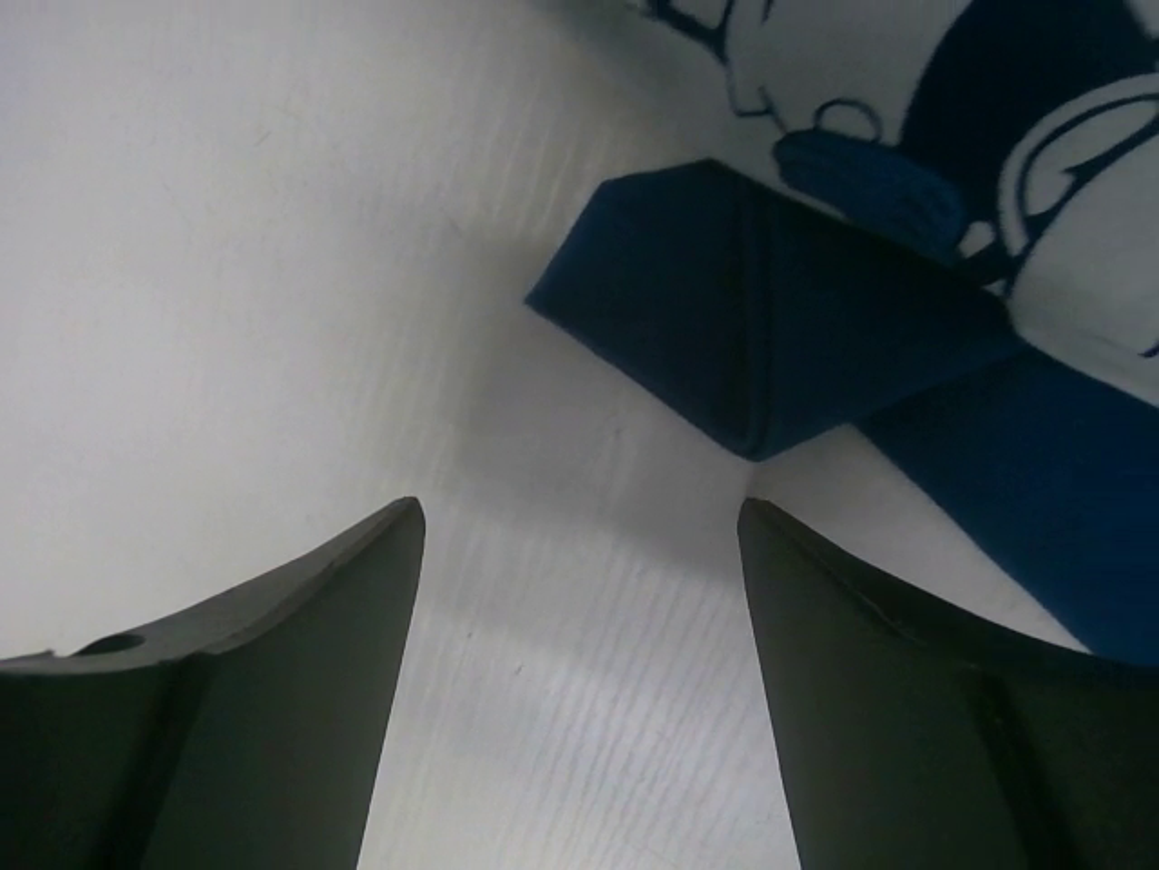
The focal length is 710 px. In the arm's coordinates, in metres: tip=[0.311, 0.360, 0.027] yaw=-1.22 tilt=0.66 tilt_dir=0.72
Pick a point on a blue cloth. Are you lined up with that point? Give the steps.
Blue cloth: pixel (774, 321)
Going straight down, the gripper lands at: (594, 502)
Offset right in the picture ≈ 0.038 m
Offset up in the picture ≈ 0.043 m
Picture right, in the arm's axes = (cos(yaw), sin(yaw)) = (cos(-1.22), sin(-1.22)) = (0.344, -0.939)
Picture up, in the arm's axes = (-sin(yaw), cos(yaw)) = (0.939, 0.344)
Move = offset right * picture right + offset up * picture up = 0.038 * (0.344, -0.939) + 0.043 * (0.939, 0.344) = (0.053, -0.021) m
Goal = tip + move = (0.311, 0.360) + (0.053, -0.021) = (0.364, 0.339) m
Length of the move = sqrt(0.053^2 + (-0.021)^2) = 0.057 m
Lined up (within 0.02 m)? 0.057 >= 0.02, so no
